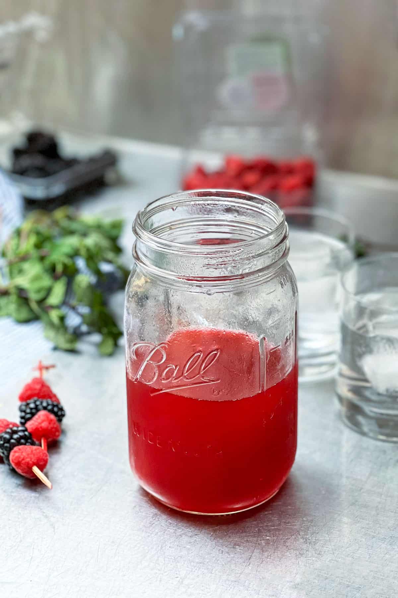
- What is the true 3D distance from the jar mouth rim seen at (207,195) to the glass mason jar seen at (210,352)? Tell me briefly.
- About 10.0 centimetres, straight-line.
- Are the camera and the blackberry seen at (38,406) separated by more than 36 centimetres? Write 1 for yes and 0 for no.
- 1
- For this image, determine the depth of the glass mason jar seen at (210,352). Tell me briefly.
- 60.9 centimetres from the camera.
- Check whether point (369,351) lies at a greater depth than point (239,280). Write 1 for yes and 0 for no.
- 1
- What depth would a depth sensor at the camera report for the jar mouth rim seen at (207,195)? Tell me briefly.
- Maybe 65.6 centimetres.
